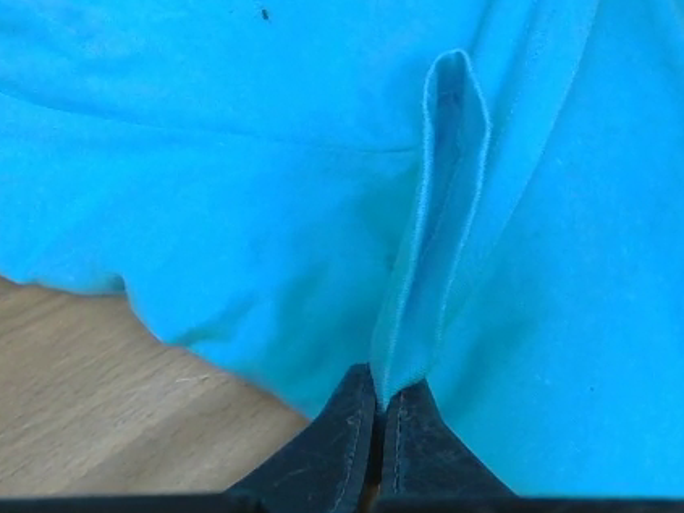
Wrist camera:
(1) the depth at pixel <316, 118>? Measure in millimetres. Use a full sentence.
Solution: The estimated depth of pixel <316, 118> from the camera is 195 mm.
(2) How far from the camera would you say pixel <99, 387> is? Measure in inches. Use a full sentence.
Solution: Pixel <99, 387> has a depth from the camera of 7.3 in.
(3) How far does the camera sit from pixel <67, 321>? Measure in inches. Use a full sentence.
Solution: Pixel <67, 321> is at a depth of 7.4 in.
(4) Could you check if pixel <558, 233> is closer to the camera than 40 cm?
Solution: yes
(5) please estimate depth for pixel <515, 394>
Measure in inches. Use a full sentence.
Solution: The range from the camera to pixel <515, 394> is 7.0 in.
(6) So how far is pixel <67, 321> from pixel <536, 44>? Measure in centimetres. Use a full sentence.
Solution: The vector from pixel <67, 321> to pixel <536, 44> has a length of 16.1 cm.
